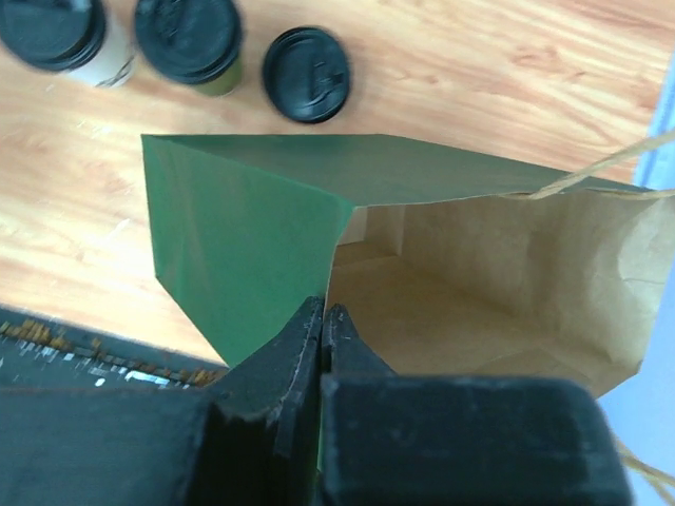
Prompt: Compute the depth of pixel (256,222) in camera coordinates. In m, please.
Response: 0.183 m

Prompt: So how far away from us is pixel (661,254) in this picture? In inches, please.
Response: 8.8 in

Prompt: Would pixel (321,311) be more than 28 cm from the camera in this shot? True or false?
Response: false

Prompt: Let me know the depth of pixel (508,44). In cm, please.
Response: 49.9 cm

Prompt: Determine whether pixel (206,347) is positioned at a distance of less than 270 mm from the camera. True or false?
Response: false

